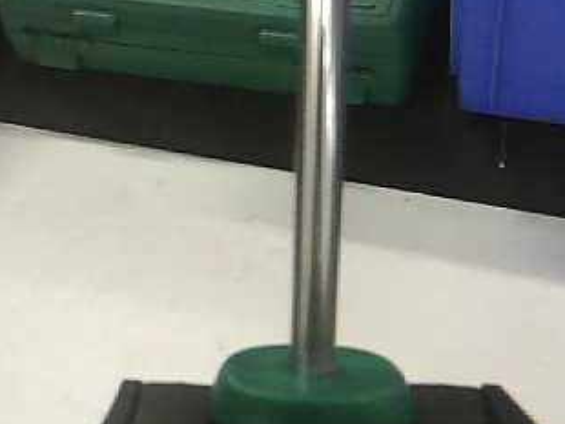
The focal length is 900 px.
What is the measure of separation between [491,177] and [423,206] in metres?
0.054

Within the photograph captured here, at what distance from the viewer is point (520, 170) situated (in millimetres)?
657

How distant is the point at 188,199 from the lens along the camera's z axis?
697mm

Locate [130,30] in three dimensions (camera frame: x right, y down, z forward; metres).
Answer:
(-0.119, -0.144, 0.718)

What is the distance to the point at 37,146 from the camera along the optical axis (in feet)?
2.495

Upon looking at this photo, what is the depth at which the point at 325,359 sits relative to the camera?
0.363ft

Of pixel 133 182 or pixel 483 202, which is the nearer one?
pixel 483 202

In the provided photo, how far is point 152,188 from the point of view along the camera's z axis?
0.711m

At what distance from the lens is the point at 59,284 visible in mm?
644

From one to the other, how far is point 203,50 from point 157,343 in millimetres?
242

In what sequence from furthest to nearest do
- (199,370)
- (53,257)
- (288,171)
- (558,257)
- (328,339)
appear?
(288,171), (53,257), (558,257), (199,370), (328,339)

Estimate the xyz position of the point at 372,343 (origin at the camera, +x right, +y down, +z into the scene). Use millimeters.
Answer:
(59, 85, 586)

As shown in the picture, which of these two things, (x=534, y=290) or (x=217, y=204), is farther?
(x=217, y=204)

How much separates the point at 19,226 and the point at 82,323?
0.382 feet

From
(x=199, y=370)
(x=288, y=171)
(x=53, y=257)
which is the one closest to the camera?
(x=199, y=370)

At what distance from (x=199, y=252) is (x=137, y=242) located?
48mm

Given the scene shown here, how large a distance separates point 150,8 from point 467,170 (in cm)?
27.2

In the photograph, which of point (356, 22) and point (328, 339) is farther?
point (356, 22)

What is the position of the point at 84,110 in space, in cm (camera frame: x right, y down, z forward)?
(-16.5, -8.5, 76.4)

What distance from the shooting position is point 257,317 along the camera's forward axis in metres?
0.607

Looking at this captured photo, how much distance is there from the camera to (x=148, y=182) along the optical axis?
0.715 meters

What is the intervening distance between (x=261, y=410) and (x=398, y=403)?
16 mm

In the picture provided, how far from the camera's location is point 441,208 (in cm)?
66.7
